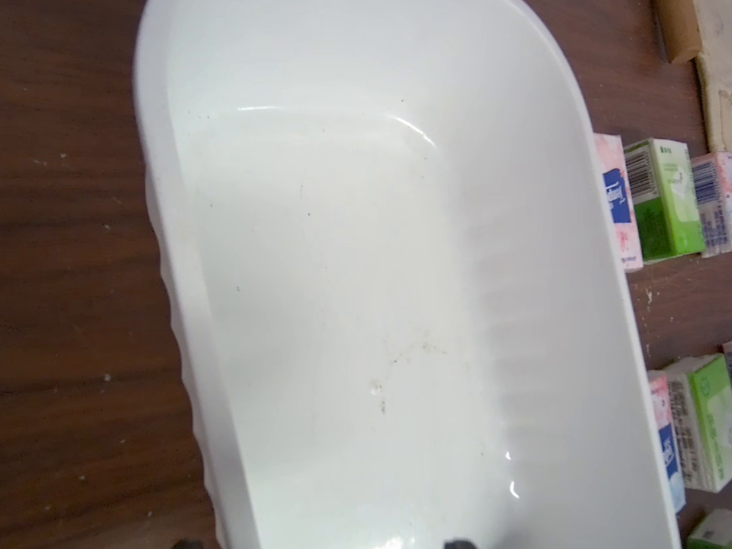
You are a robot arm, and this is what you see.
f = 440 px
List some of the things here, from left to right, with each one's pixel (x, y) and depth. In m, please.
pink tissue pack: [611, 158], 0.256 m
green tissue pack: [660, 182], 0.294 m

